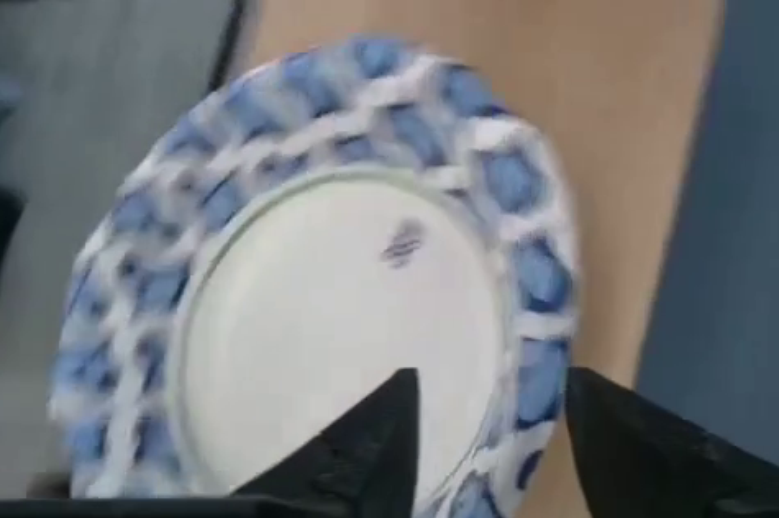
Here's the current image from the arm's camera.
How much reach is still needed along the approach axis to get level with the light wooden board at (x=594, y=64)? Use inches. 3.7 inches
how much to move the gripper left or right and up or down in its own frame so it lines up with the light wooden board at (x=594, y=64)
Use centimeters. 3.9 centimeters right; 6.9 centimeters up
